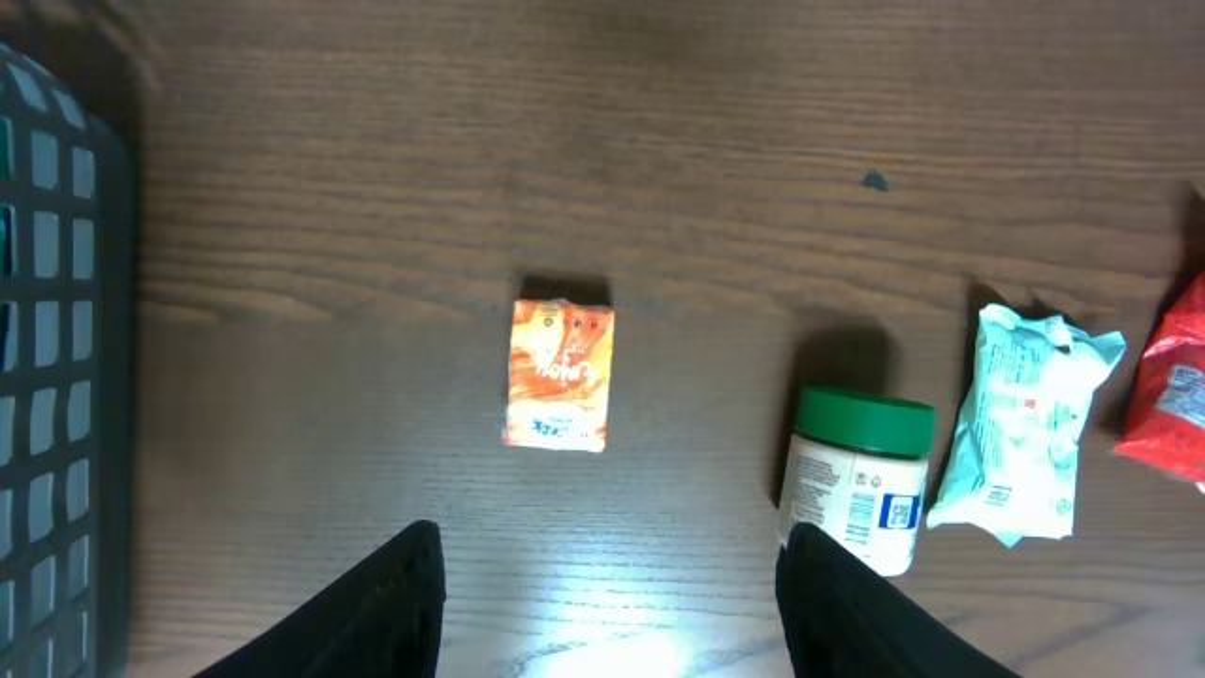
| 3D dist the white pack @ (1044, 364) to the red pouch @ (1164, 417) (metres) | 0.08 |
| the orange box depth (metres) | 0.31 |
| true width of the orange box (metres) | 0.05 |
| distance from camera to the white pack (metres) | 0.32 |
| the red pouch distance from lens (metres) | 0.34 |
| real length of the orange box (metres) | 0.07 |
